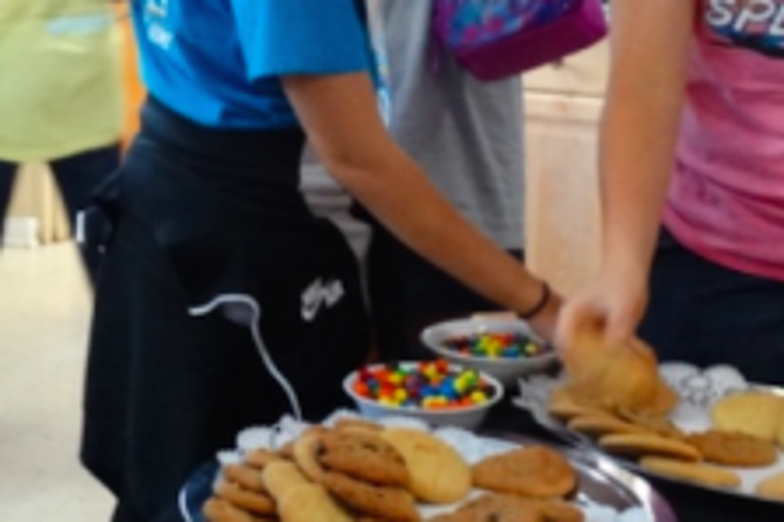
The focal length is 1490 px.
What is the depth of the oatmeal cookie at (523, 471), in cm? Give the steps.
Edges: (471, 473), (576, 473)
True size ≈ 7.5 cm
Size in pixels = 576 − 471 = 105 px
Distance from the camera = focal length × true size ÷ size in pixels = 1490 × 7.5 ÷ 105 = 106.4 cm
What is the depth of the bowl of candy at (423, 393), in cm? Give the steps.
Edges: (344, 383), (501, 397)
True size ≈ 13.2 cm
Size in pixels = √((501 − 344)² + (397 − 383)²) = 158 px
Distance from the camera = focal length × true size ÷ size in pixels = 1490 × 13.2 ÷ 158 = 124.5 cm
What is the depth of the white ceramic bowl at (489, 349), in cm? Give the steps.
Edges: (440, 322), (553, 369)
True size ≈ 11.5 cm
Size in pixels = √((553 − 440)² + (369 − 322)²) = 122 px
Distance from the camera = focal length × true size ÷ size in pixels = 1490 × 11.5 ÷ 122 = 140.5 cm
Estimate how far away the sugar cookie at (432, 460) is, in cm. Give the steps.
Edges: (411, 426), (450, 503)
True size ≈ 6.1 cm
Size in pixels = √((450 − 411)² + (503 − 426)²) = 86 px
Distance from the camera = focal length × true size ÷ size in pixels = 1490 × 6.1 ÷ 86 = 105.7 cm
